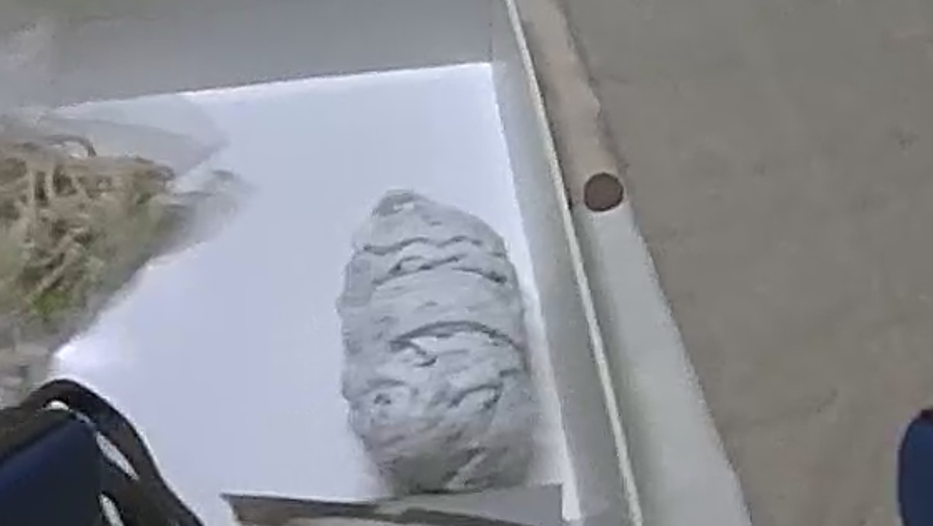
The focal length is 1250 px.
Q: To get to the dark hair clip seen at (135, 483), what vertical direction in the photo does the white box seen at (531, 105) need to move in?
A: Down
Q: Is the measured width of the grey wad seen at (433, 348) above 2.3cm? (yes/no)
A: Yes
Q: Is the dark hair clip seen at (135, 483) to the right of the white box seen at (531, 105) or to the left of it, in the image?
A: Left
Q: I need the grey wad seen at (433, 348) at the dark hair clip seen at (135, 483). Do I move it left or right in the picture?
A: Left
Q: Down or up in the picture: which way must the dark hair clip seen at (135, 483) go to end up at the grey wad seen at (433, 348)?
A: Up
